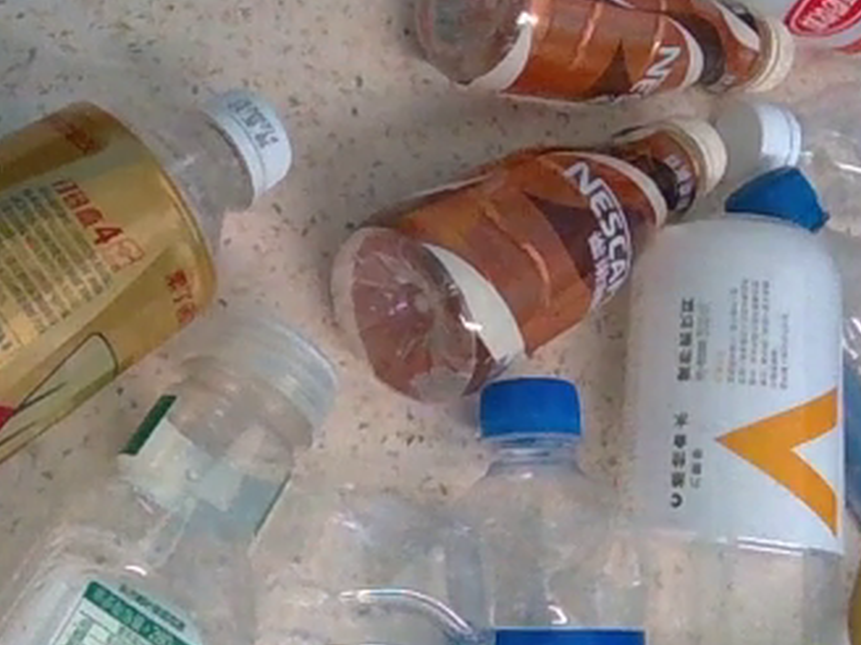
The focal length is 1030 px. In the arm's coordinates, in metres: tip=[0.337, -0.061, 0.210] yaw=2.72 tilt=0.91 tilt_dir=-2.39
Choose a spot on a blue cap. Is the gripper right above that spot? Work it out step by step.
Blue cap: pixel (531, 410)
Going straight down, the gripper lands at: (34, 571)
Offset right in the image ≈ 0.143 m
Offset up in the image ≈ 0.047 m
Image right, in the arm's axes = (cos(yaw), sin(yaw)) = (cos(2.72), sin(2.72)) = (-0.912, 0.409)
Image up, in the arm's axes = (-sin(yaw), cos(yaw)) = (-0.409, -0.912)
Move = offset right × image right + offset up × image up = 0.143 × (-0.912, 0.409) + 0.047 × (-0.409, -0.912) = (-0.150, 0.016) m
New position = tip + move = (0.337, -0.061) + (-0.150, 0.016) = (0.187, -0.045) m
Distance to move = √((-0.150)² + 0.016²) = 0.151 m
Lined up (within 0.02 m)? 0.151 ≥ 0.02, so no
